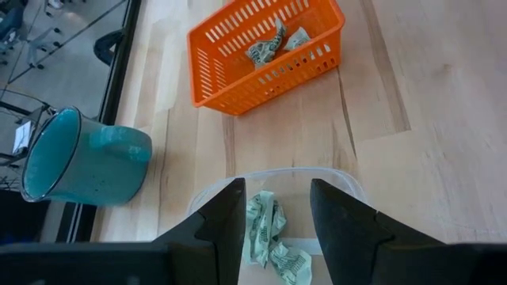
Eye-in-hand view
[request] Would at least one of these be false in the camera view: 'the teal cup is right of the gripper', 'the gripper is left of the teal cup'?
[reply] Yes
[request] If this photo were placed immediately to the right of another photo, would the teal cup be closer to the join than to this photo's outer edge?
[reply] Yes
